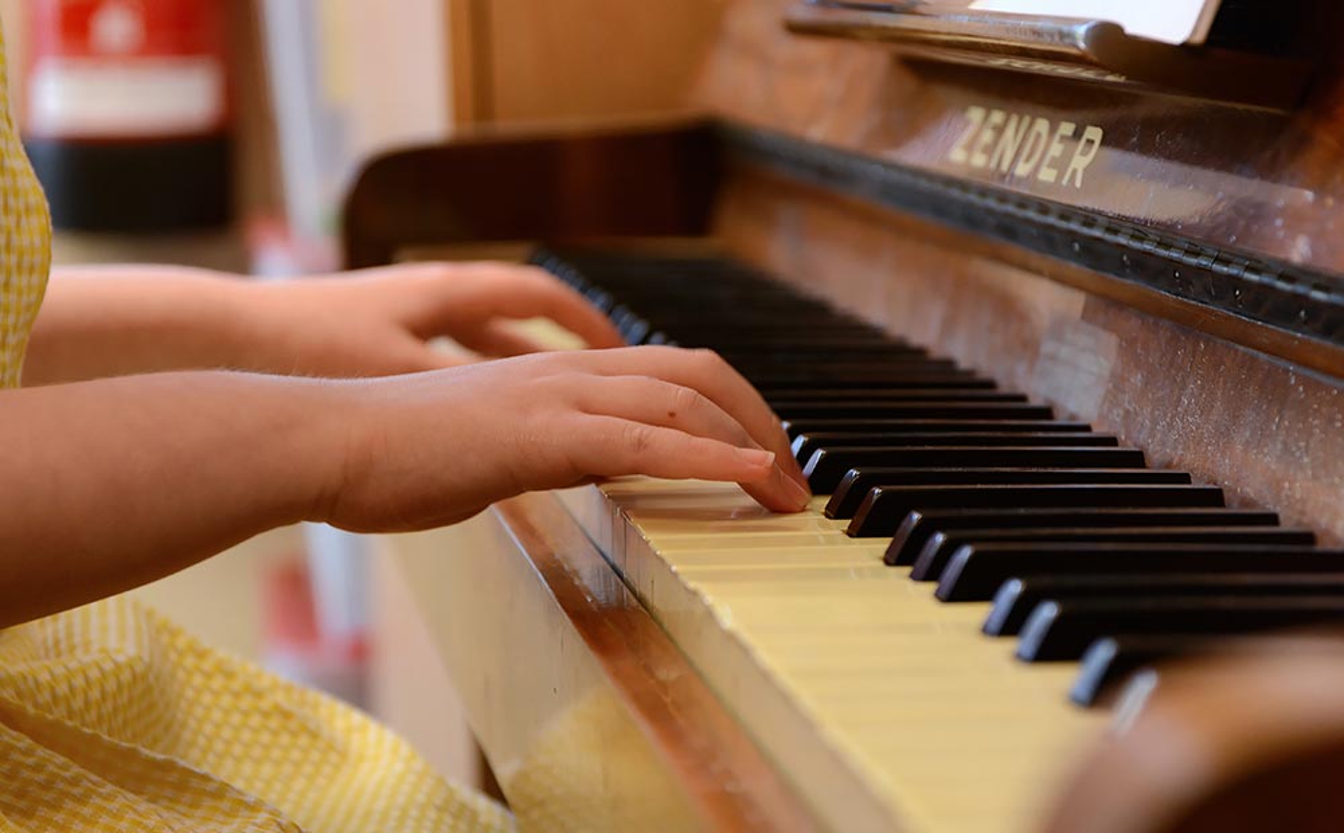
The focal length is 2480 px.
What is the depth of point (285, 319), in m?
0.80
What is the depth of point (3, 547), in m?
0.56
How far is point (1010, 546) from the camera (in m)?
0.57
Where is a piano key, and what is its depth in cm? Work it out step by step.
Position in the image: (1053, 519)
Opposite edges: (897, 532), (1273, 513)
Apparent span = sqrt((1273 - 897)**2 + (532 - 513)**2) = 376 px
Real span ~ 9.0 cm
Distance from the camera = focal length * real span / apparent span = 2480 * 9.0 / 376 = 59.4 cm
